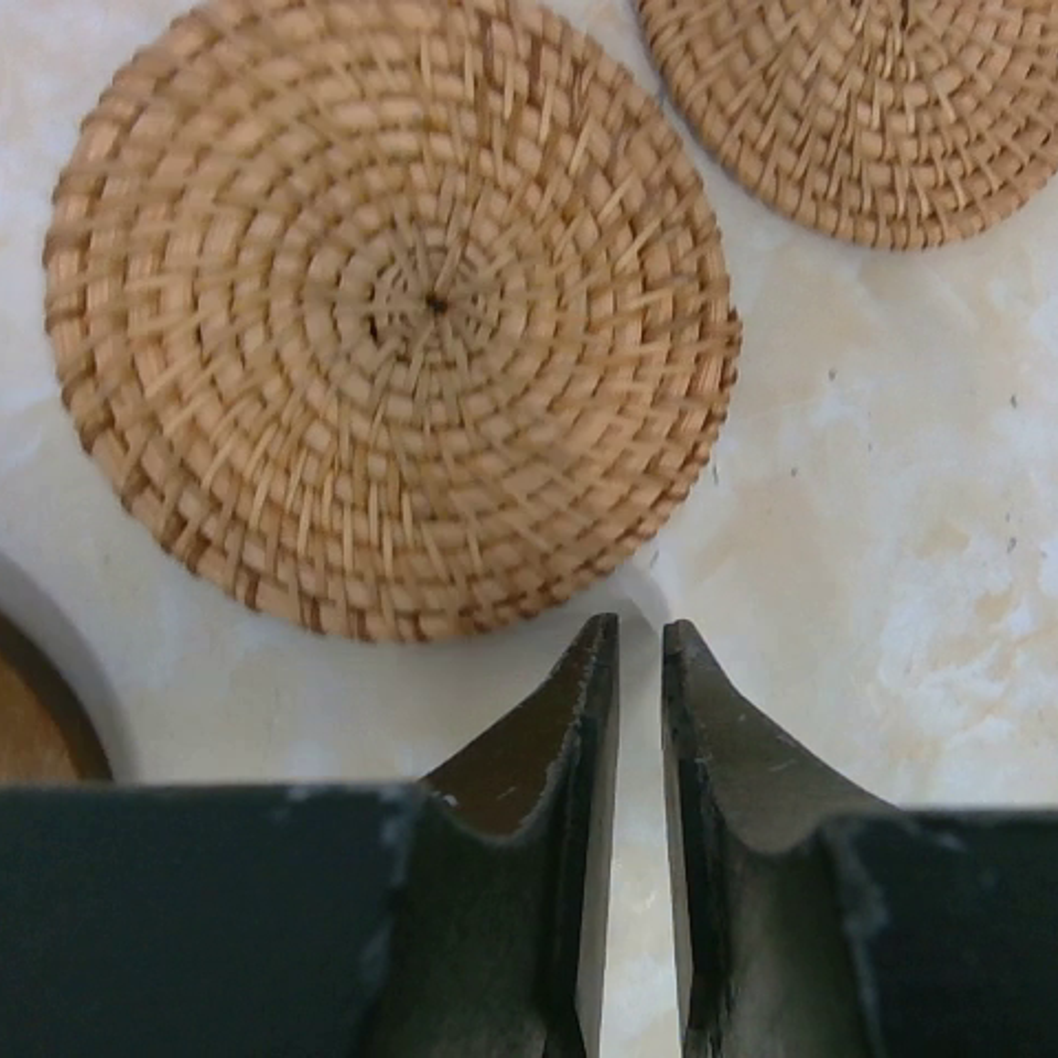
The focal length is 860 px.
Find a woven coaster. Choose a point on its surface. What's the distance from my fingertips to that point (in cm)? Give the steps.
Where the fingertips would meet: at (640, 641), depth ≈ 14.9 cm
Woven coaster: at (391, 320), depth ≈ 13.8 cm
Forward = object depth - fingertip depth = 13.8 - 14.9 = -1.1 cm
Right of the fingertips ≈ -4.0 cm
Down from the fingertips ≈ -5.3 cm
Distance = √(forward² + right² + down²) = √((-1.1)² + (-4.0)² + (-5.3)²) = 6.7 cm
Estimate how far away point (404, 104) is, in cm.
13.6
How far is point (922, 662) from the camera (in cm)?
17.1
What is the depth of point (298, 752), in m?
0.14
